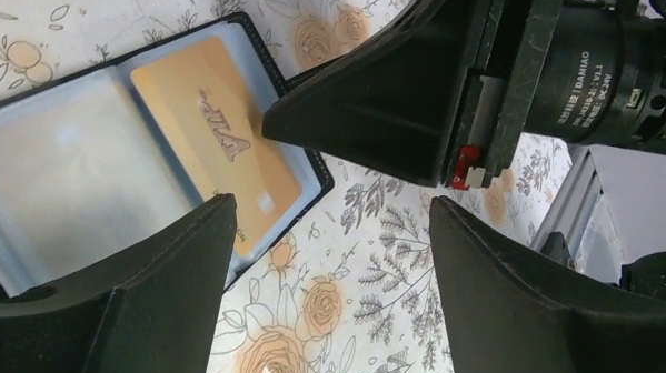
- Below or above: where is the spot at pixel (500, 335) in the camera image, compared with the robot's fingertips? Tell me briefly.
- The spot at pixel (500, 335) appears below the robot's fingertips in the camera image.
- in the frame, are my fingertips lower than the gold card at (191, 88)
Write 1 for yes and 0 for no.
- 1.
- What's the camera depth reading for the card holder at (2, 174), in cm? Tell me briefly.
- Approximately 15 cm.
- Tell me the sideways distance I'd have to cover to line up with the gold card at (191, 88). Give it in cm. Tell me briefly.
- It's 6 cm to the left.
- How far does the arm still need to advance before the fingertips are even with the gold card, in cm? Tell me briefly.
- Estimated 6 cm.
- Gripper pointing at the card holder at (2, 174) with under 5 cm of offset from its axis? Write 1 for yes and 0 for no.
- 0
